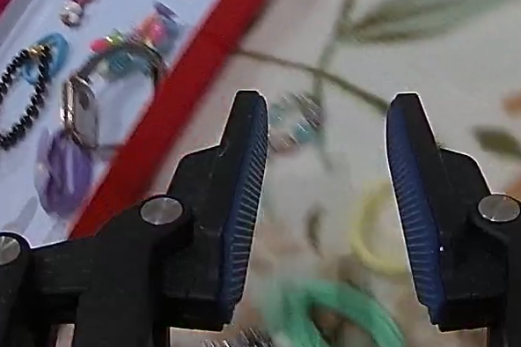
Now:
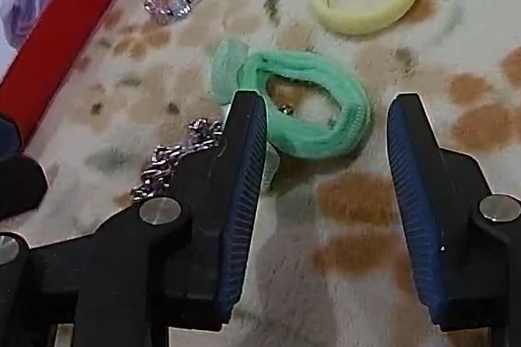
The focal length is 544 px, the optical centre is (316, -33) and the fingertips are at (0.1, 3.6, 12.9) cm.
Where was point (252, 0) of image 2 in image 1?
[292, 223]
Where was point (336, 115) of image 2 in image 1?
out of view
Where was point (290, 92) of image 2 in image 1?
[332, 319]
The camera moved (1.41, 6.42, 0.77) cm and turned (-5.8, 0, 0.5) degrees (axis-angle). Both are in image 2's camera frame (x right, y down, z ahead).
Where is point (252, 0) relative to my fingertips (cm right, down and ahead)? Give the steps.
Same point in image 1: (292, 223)
Lens distortion: too large to triangulate
Depth ≈ 18.9 cm
Right of the camera = (x - centre x) × depth / focal length = (252 - 316) × 18.9 / 544 = -2.2 cm
Down from the camera = (y - centre y) × depth / focal length = (0 - (-33)) × 18.9 / 544 = 1.1 cm
From the fingertips = (right, down, depth) - fingertips = (-2.2, 1.1, 18.9) - (0.1, 3.6, 12.9) = (-2.3, -2.5, 6.0) cm
Is that point where the fingertips would close? no
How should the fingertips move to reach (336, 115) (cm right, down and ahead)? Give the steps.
Same point in image 1: out of view, so can't triangulate
Depth ≈ 14.3 cm
Right of the camera = (x - centre x) × depth / focal length = (336 - 316) × 14.3 / 544 = 0.5 cm
Down from the camera = (y - centre y) × depth / focal length = (115 - (-33)) × 14.3 / 544 = 3.9 cm
From the fingertips = (right, down, depth) - fingertips = (0.5, 3.9, 14.3) - (0.1, 3.6, 12.9) = (0.4, 0.3, 1.4) cm
Is that point where the fingertips would close? maybe
